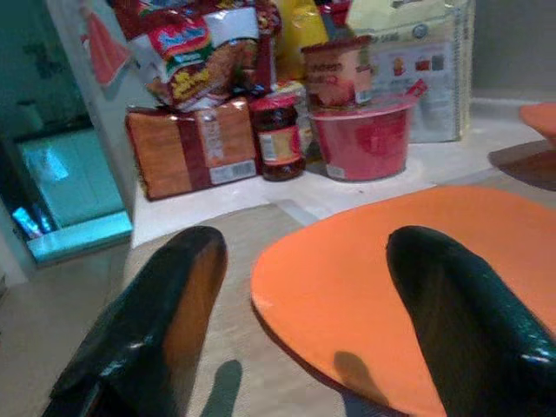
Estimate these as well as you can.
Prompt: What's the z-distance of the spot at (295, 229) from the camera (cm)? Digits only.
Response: 34.0

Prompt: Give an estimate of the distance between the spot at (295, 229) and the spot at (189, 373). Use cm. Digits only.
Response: 26.9

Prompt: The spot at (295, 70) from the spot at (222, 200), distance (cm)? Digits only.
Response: 21.9

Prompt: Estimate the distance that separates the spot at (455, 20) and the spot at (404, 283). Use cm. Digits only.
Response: 45.4

